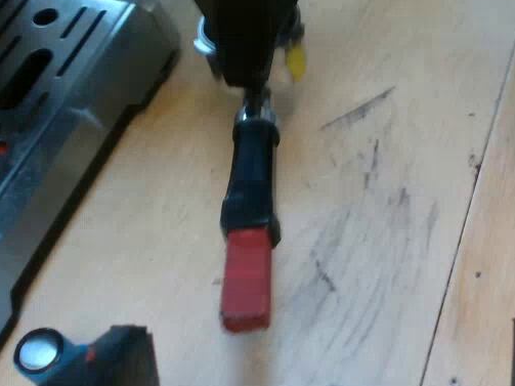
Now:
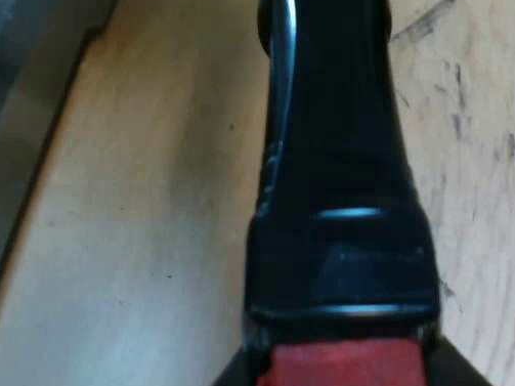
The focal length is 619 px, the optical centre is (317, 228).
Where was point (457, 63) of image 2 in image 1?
[377, 139]
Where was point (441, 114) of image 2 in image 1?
[357, 172]
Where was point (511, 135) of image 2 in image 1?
[403, 189]
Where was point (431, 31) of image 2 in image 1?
[364, 116]
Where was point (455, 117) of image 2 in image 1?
[366, 174]
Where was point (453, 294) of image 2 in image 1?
[334, 290]
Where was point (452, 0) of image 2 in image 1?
[384, 97]
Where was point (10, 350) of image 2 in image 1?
[49, 292]
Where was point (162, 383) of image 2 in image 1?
[133, 322]
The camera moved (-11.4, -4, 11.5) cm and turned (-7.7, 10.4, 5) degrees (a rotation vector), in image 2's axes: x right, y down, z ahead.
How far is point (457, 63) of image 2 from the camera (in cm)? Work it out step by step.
Match in image 1: (377, 139)
Lens distortion: small
Corrected for the turn = (377, 139) rotated by (7.7, -10.4, -5) degrees = (252, 52)
Disparity in x = 252 - 457 = -205 px
Pixels from centre = 252 - 317 = -65 px
Depth = (focal length * move right - pixels from centre * move ahead) / disparity = (619 * (-11.4) - (-65) * 11.5) / (-205) = (-7056.6 - (-747.5)) / (-205) = -6309.1 / (-205) = 30.8 cm
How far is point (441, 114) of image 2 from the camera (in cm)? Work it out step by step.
Match in image 1: (357, 172)
Lens distortion: small
Corrected for the turn = (357, 172) rotated by (7.7, -10.4, -5) degrees = (235, 87)
Disparity in x = 235 - 441 = -206 px
Pixels from centre = 235 - 317 = -82 px
Depth = (focal length * move right - pixels from centre * move ahead) / disparity = (619 * (-11.4) - (-82) * 11.5) / (-206) = (-7056.6 - (-943)) / (-206) = -6113.6 / (-206) = 29.7 cm
